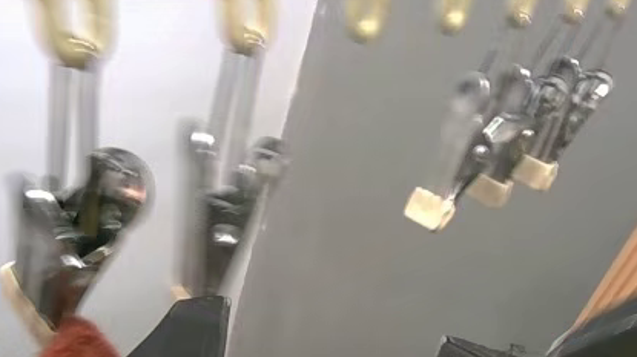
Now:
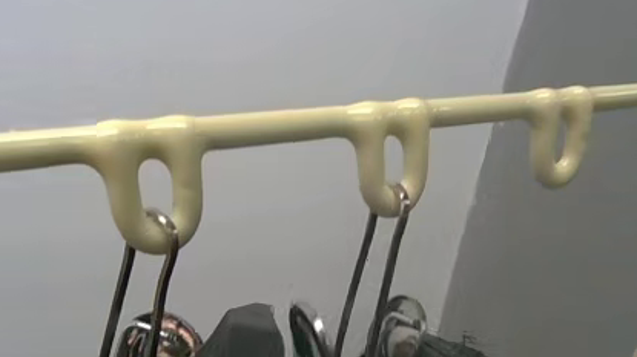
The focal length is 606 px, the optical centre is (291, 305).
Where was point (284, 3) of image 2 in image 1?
out of view
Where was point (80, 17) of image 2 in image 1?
out of view
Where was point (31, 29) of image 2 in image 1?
out of view
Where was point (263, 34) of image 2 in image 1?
out of view
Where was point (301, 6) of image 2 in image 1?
out of view
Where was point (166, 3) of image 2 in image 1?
out of view
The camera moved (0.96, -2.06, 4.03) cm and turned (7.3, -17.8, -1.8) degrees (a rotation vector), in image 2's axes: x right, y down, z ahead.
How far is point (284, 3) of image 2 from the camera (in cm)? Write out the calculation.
Same point in image 1: out of view, so can't triangulate
Depth by eye ≈ 62.6 cm
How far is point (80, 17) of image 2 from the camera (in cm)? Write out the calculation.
Same point in image 1: out of view, so can't triangulate
Depth by eye ≈ 56.1 cm
